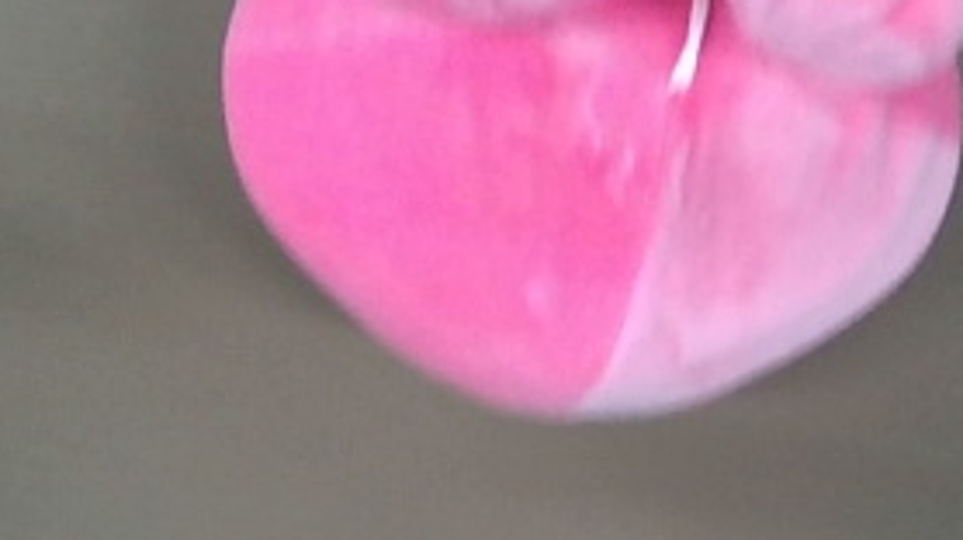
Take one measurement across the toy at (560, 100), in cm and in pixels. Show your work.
Actual size: about 17.8 cm
Edge pixels: (227, 68), (961, 140)
Apparent size = sqrt((961 - 227)^2 + (140 - 68)^2) = 738 px
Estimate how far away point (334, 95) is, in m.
0.293
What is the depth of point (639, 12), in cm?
25.8
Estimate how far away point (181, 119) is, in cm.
41.4
